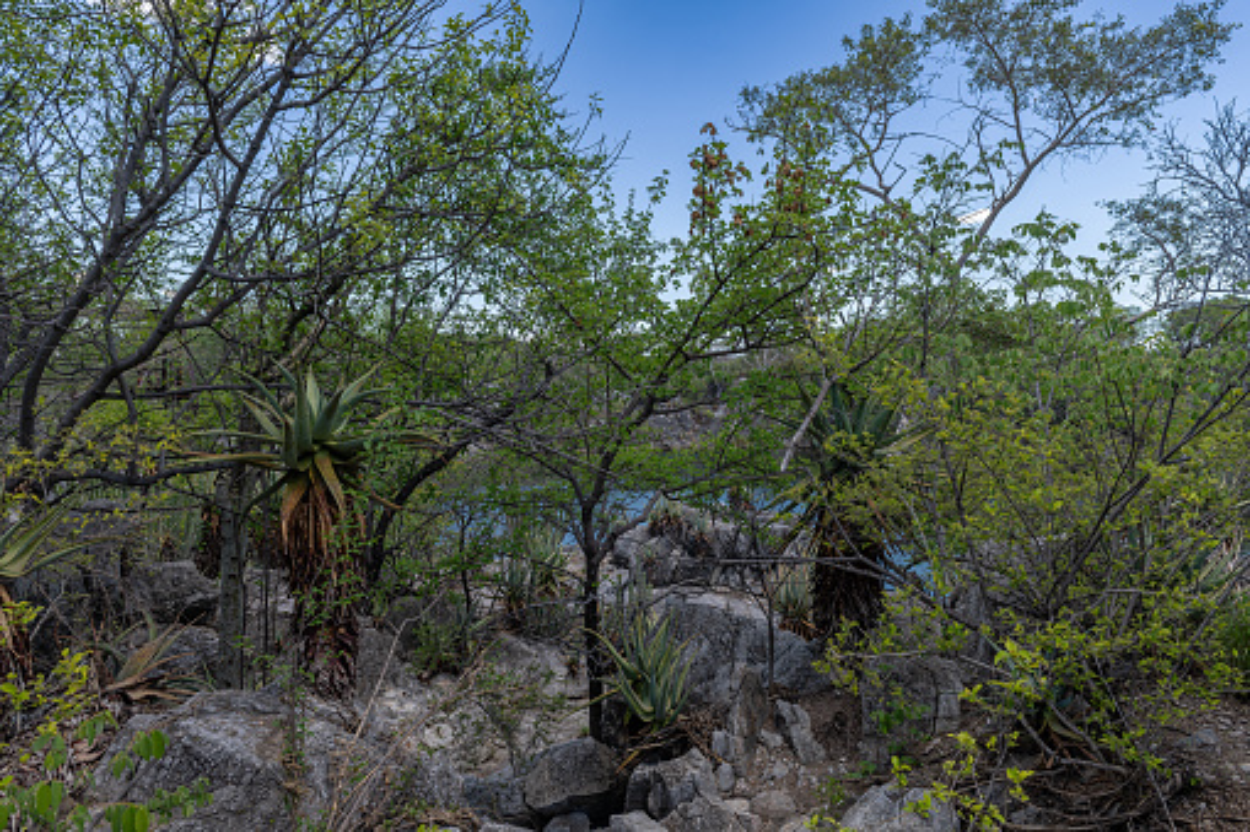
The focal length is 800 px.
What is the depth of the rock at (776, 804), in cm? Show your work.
Opposite edges: (750, 806), (796, 806)
Physical size: about 33.9 cm
Apparent size = 796 - 750 = 46 px
Distance from the camera = focal length * physical size / apparent size = 800 * 33.9 / 46 = 589.6 cm
